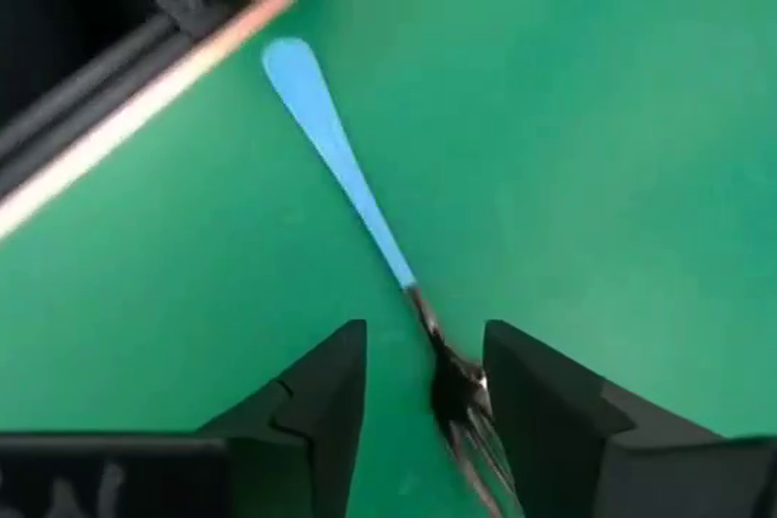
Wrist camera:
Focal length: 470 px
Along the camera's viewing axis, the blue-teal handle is 6.7 in out.
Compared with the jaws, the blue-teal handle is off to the left.
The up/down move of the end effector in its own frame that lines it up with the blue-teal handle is 2.5 in up.
